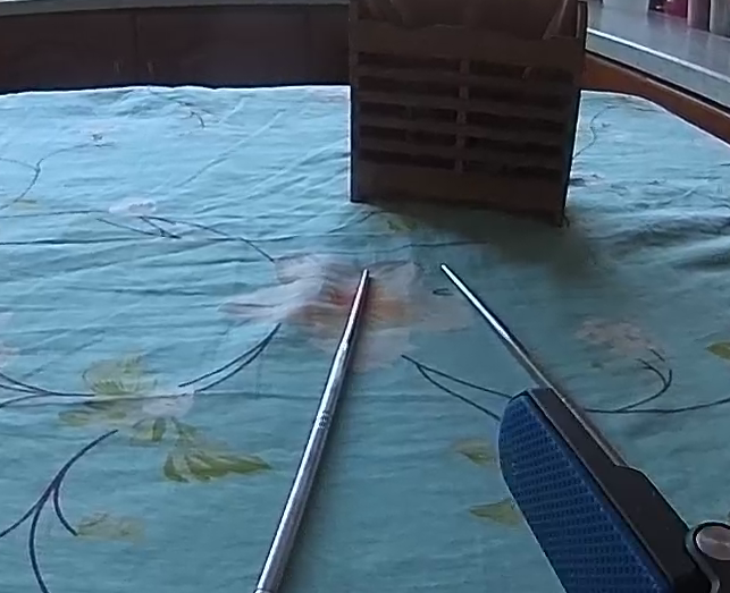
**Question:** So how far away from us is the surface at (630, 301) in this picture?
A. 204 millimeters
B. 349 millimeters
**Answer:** B. 349 millimeters

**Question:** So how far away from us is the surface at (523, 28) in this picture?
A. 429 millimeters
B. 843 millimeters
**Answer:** A. 429 millimeters

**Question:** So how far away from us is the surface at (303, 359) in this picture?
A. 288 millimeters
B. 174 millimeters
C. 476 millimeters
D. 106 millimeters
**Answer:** A. 288 millimeters

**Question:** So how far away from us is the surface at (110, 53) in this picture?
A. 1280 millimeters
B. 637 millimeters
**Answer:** A. 1280 millimeters

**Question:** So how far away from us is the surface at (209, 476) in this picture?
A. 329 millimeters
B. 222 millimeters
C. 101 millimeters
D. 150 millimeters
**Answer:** B. 222 millimeters

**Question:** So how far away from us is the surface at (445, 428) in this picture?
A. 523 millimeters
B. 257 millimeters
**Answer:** B. 257 millimeters

